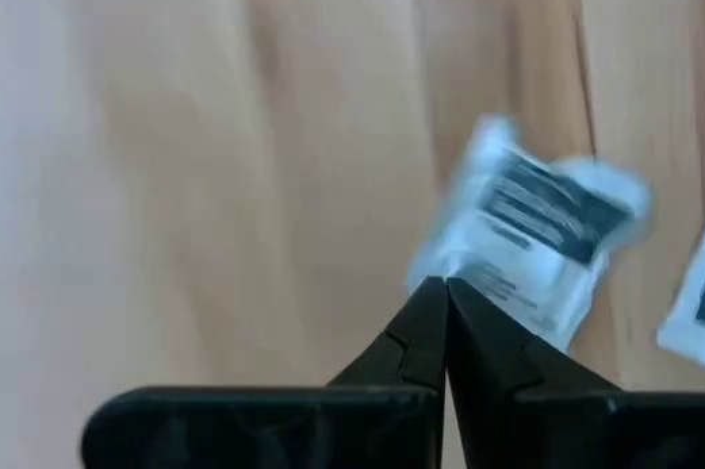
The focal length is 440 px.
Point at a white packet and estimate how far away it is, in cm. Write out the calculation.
Pixel: (535, 220)
Opposite edges: (448, 200), (606, 269)
Size in the image = √((606 - 448)² + (269 - 200)²) = 172 px
Real size ≈ 4.9 cm
Distance from the camera = focal length · real size / size in the image = 440 · 4.9 / 172 = 12.5 cm
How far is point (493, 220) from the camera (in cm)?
12.2
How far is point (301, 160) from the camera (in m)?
0.120
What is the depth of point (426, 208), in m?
0.122
